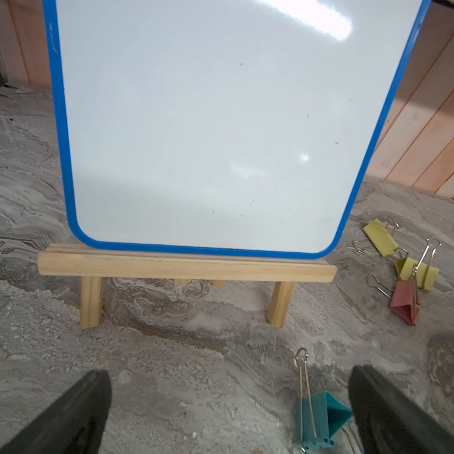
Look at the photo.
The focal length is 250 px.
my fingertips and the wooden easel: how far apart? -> 0.133 m.
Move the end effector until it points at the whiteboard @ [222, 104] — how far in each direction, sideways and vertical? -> 0.005 m left / 0.083 m up.
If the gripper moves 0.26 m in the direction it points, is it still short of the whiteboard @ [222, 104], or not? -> No.
